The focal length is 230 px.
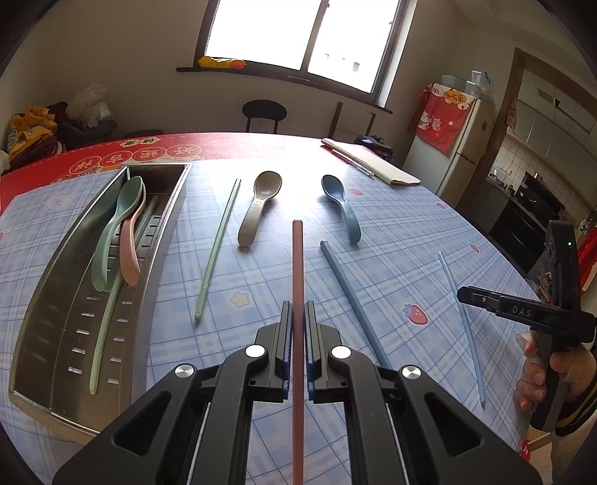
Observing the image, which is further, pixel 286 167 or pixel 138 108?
pixel 138 108

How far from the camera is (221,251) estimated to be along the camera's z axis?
0.673 ft

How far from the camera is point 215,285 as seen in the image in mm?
174

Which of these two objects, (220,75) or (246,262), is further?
(220,75)

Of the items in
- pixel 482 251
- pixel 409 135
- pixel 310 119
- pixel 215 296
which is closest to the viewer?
pixel 215 296

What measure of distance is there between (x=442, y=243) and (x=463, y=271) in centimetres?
6.5

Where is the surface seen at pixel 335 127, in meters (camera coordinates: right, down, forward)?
(0.274, -0.843, 1.437)

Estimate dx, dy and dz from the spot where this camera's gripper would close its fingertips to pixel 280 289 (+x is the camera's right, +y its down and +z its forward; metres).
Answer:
(-0.014, -0.001, 0.058)

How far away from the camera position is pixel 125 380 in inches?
2.75

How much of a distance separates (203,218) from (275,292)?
0.120 meters

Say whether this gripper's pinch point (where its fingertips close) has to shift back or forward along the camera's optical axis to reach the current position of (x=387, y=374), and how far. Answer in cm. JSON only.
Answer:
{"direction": "back", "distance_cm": 5.8}

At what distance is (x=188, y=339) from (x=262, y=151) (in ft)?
1.349

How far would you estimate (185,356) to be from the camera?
0.124m

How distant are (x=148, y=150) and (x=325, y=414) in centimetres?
49.8

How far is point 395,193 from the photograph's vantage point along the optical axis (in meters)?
0.445

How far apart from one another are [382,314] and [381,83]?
196.7 centimetres

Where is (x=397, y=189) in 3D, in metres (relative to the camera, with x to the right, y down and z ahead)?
(0.223, -0.131, 0.467)

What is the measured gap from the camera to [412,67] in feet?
4.139

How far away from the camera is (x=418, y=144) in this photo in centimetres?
160.3

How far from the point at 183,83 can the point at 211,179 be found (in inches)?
39.62

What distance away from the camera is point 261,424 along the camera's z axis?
104 millimetres

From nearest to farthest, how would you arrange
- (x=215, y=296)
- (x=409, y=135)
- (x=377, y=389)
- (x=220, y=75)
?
(x=377, y=389) → (x=215, y=296) → (x=220, y=75) → (x=409, y=135)

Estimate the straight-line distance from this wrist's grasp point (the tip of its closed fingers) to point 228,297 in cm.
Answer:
6.6

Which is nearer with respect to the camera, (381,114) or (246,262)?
(246,262)

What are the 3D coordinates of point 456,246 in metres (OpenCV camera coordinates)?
(0.284, -0.004, 0.339)

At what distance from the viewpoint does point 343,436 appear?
0.345 feet

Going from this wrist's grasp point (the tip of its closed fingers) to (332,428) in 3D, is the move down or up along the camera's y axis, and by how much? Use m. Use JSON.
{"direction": "down", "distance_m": 0.077}
